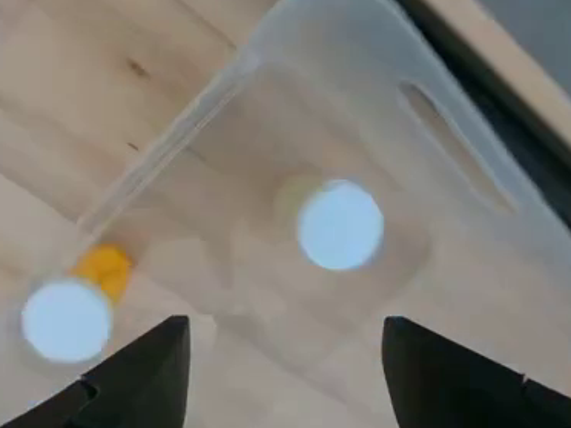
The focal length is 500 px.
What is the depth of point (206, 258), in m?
0.220
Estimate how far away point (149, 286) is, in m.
0.221
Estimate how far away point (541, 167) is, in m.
0.204
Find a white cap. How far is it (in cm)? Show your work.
Pixel: (66, 316)
Opposite edges: (22, 320), (111, 320)
Span in pixels = 111 − 22 = 89 px
Physical span ≈ 2.7 cm
Distance = focal length × physical span ÷ span in pixels = 500 × 2.7 ÷ 89 = 15.2 cm
